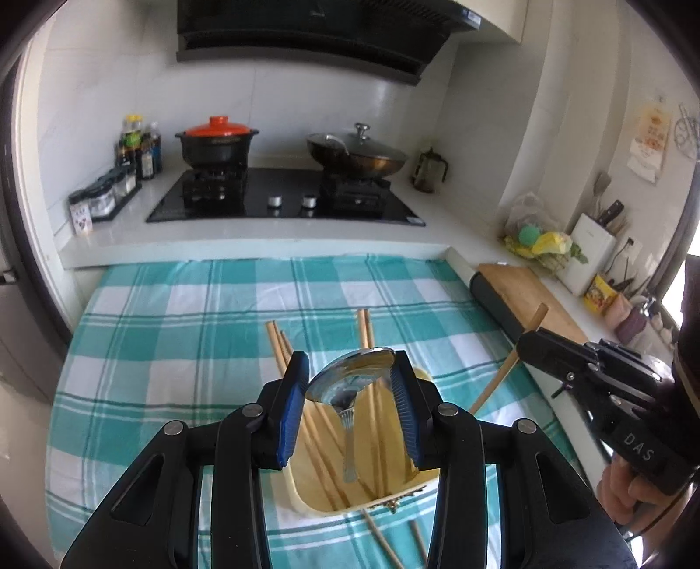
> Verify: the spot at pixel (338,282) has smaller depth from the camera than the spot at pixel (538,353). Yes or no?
No
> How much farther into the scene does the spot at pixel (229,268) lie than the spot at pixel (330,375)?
15.9 inches
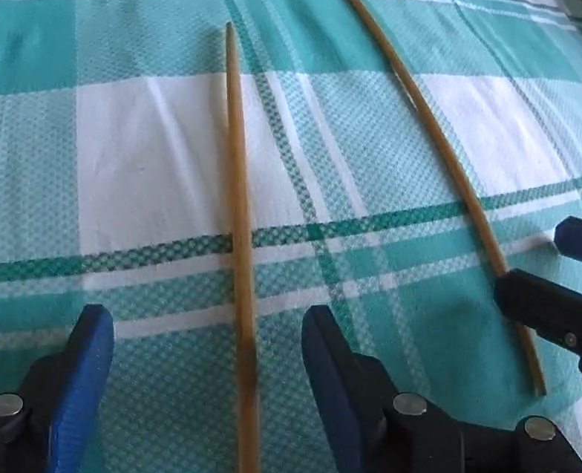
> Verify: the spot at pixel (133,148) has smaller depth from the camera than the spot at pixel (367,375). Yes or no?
No
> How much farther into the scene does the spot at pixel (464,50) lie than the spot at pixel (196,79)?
2.9 inches
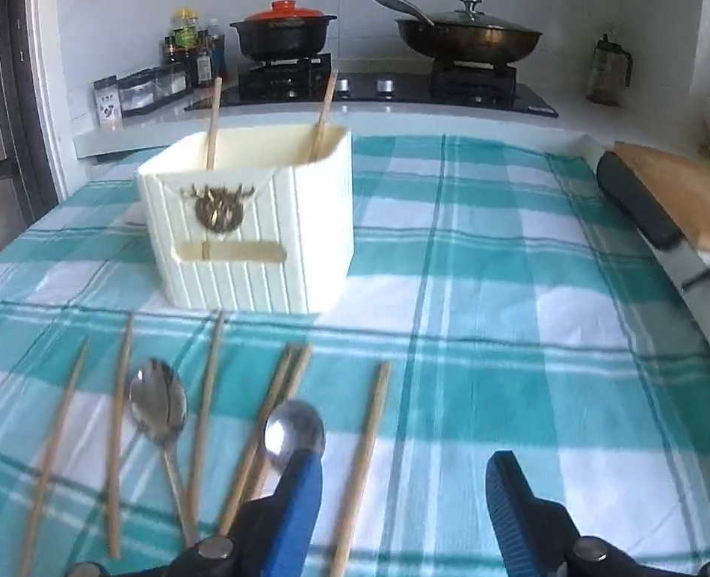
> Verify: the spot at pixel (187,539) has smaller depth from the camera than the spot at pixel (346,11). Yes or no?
Yes
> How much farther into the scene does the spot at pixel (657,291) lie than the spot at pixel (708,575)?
12.8 inches
